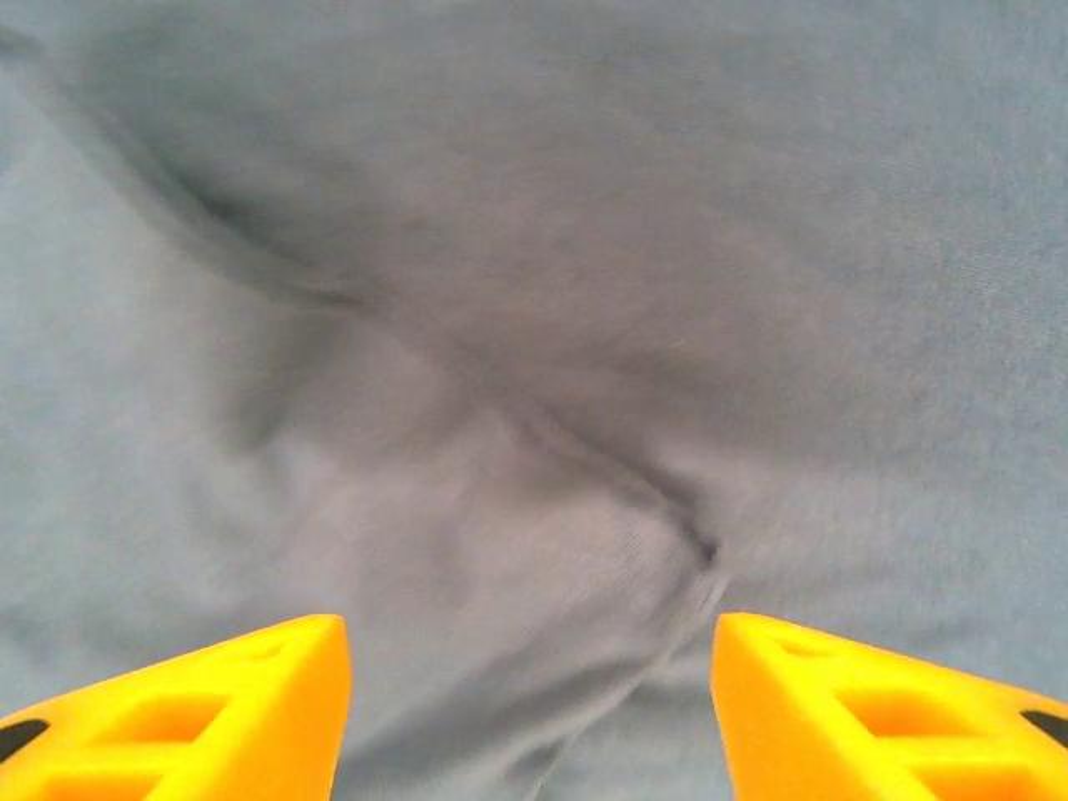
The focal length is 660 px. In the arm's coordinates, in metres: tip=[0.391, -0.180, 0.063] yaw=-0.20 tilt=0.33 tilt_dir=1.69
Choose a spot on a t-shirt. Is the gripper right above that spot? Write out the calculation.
T-shirt: at (534, 301)
Spot straight below the gripper: (551, 545)
Error right in the image ≈ -0.003 m
Error up in the image ≈ 0.049 m
Image right, in the arm's axes = (cos(yaw), sin(yaw)) = (cos(-0.20), sin(-0.20)) = (0.980, -0.199)
Image up, in the arm's axes = (-sin(yaw), cos(yaw)) = (0.199, 0.980)
Move = error right × image right + error up × image up = -0.003 × (0.980, -0.199) + 0.049 × (0.199, 0.980) = (0.007, 0.049) m
New position = tip + move = (0.391, -0.180) + (0.007, 0.049) = (0.398, -0.131) m
Length of the move = √(0.007² + 0.049²) = 0.049 m
Lined up (within 0.02 m)? 0.049 ≥ 0.02, so no
